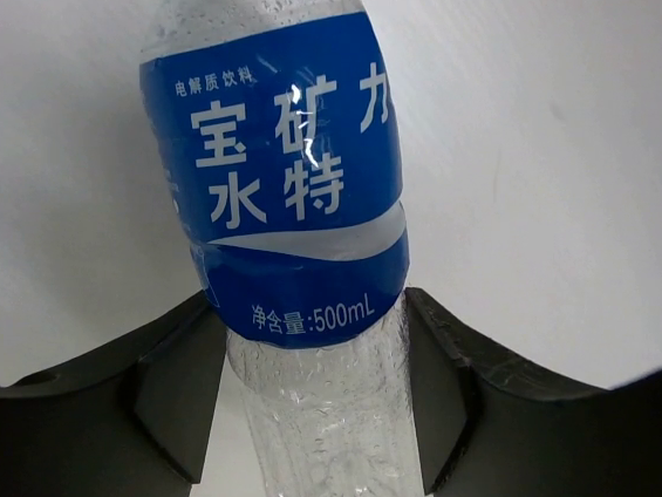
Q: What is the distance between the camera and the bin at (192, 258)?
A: Not in this picture
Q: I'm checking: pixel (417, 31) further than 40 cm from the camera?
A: No
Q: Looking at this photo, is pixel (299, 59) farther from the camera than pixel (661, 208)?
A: No
